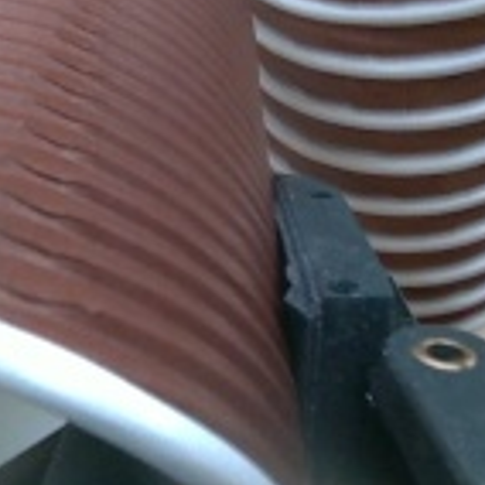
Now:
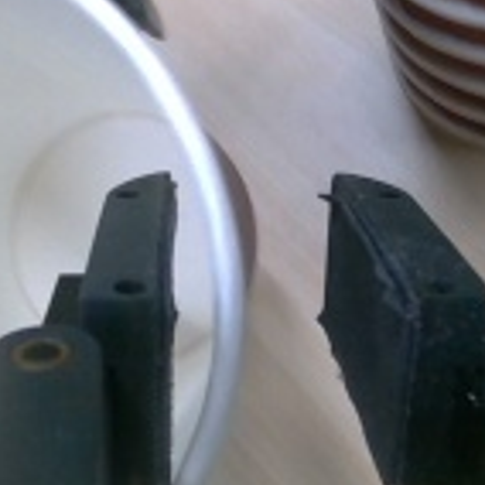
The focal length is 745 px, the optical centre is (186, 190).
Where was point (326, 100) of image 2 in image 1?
hidden
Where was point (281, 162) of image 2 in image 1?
hidden
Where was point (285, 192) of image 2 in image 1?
hidden
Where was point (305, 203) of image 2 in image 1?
hidden
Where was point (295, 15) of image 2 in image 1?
hidden
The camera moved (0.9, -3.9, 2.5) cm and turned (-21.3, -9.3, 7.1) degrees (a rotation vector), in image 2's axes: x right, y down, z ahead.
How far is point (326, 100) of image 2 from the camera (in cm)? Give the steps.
Match in image 1: hidden, so can't triangulate
Depth: about 22.6 cm
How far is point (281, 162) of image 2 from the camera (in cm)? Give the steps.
Match in image 1: hidden, so can't triangulate
Depth: about 22.3 cm
